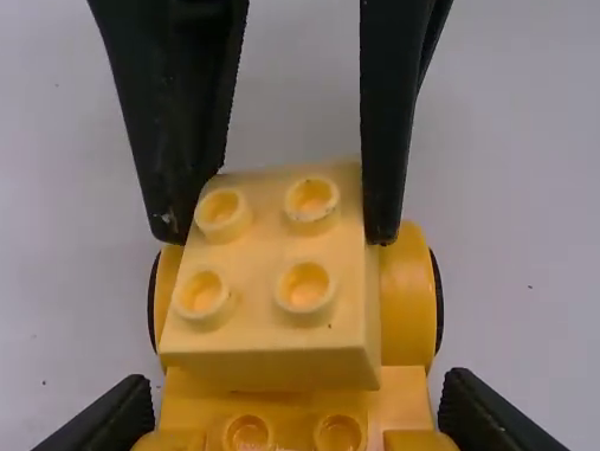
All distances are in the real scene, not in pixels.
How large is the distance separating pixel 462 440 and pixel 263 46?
177mm

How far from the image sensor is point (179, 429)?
8.2 centimetres

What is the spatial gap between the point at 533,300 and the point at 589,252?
0.087 feet

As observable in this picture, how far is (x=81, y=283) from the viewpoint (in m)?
0.129

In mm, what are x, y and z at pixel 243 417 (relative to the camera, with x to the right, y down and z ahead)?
(-10, 34, 81)

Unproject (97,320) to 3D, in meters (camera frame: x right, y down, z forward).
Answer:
(-0.054, 0.025, 0.121)

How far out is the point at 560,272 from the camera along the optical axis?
13.1 cm

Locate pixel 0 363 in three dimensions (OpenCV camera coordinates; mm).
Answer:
(-75, 35, 114)

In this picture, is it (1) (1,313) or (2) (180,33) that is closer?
(2) (180,33)

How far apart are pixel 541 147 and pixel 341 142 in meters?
0.070

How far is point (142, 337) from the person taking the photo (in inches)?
4.66

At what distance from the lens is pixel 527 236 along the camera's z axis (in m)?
0.139

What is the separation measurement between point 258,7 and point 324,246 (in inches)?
7.24

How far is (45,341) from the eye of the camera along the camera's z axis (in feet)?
0.386

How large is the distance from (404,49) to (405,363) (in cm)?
5.9

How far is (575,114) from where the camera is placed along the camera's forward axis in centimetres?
17.4

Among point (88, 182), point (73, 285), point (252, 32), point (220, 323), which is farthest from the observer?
point (252, 32)

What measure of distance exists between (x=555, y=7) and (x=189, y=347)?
243 mm

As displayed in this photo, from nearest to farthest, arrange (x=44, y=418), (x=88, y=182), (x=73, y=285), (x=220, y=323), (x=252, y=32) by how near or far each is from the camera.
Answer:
(x=220, y=323)
(x=44, y=418)
(x=73, y=285)
(x=88, y=182)
(x=252, y=32)

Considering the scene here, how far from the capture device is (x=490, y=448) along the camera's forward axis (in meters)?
0.066

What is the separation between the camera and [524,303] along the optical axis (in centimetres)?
12.5

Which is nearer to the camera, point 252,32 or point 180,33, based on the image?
point 180,33

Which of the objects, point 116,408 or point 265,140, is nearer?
point 116,408
